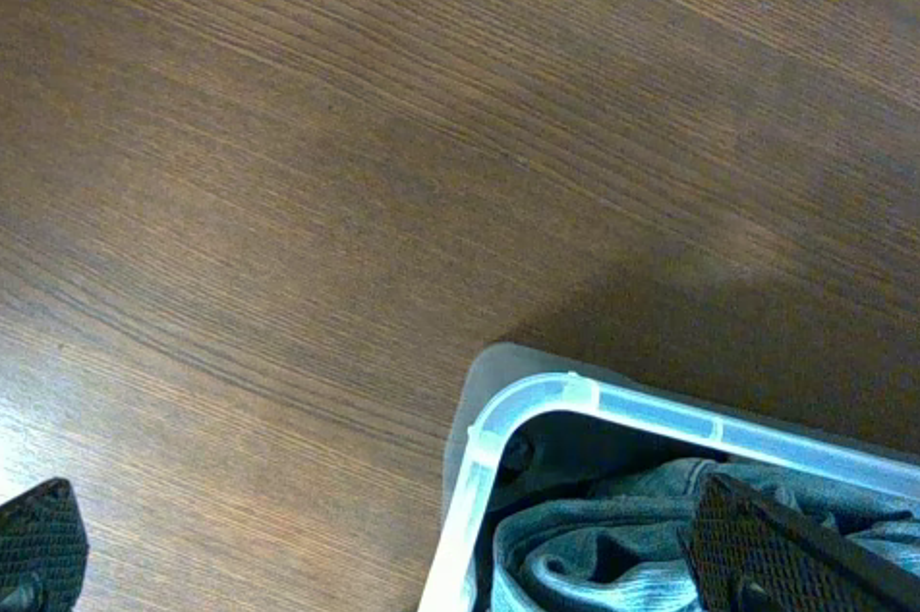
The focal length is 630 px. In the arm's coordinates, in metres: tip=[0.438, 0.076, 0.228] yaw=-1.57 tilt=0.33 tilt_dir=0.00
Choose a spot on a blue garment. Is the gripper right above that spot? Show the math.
Blue garment: at (590, 566)
Spot straight below the gripper: (391, 296)
Error right in the image ≈ 0.068 m
Error up in the image ≈ -0.073 m
Image right, in the arm's axes = (cos(yaw), sin(yaw)) = (cos(-1.57), sin(-1.57)) = (0.001, -1.000)
Image up, in the arm's axes = (-sin(yaw), cos(yaw)) = (1.000, 0.001)
Move = error right × image right + error up × image up = 0.068 × (0.001, -1.000) + (-0.073) × (1.000, 0.001) = (-0.073, -0.068) m
Goal = tip + move = (0.438, 0.076) + (-0.073, -0.068) = (0.365, 0.008) m
Length of the move = √((-0.073)² + (-0.068)²) = 0.100 m
Lined up (within 0.02 m)? 0.100 ≥ 0.02, so no
